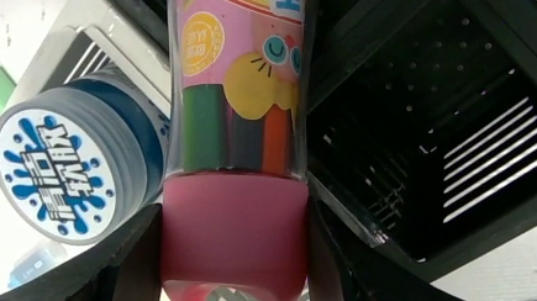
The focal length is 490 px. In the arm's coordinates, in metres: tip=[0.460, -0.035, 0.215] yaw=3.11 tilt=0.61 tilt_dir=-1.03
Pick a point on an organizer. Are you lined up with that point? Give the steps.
Organizer: at (463, 121)
Spot straight below the gripper: (235, 209)
Error right in the picture ~ 0.069 m
Error up in the picture ~ -0.013 m, ignoring height (the point only appears above the landing spot because of the viewpoint)
Picture right, in the arm's axes = (cos(yaw), sin(yaw)) = (cos(3.11), sin(3.11)) = (-1.000, 0.032)
Picture up, in the arm's axes = (-sin(yaw), cos(yaw)) = (-0.032, -1.000)
Move = error right * picture right + error up * picture up = 0.069 * (-1.000, 0.032) + (-0.013) * (-0.032, -1.000) = (-0.069, 0.015) m
New position = tip + move = (0.460, -0.035) + (-0.069, 0.015) = (0.391, -0.020) m
Length of the move = sqrt((-0.069)**2 + 0.015**2) = 0.071 m
Lined up (within 0.02 m)? 0.071 >= 0.02, so no
